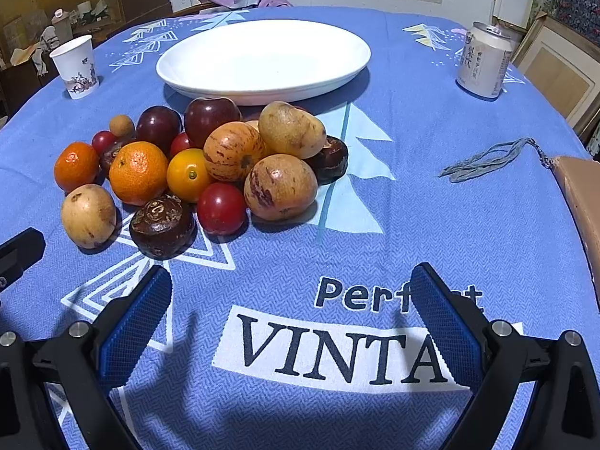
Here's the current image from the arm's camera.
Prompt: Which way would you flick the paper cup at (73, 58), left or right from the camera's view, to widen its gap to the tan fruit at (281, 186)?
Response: left

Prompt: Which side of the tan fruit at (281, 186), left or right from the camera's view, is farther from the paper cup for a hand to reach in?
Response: right

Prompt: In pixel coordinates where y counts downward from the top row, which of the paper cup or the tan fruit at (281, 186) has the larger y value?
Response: the tan fruit

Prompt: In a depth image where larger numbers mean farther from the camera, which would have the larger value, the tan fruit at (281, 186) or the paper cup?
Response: the paper cup

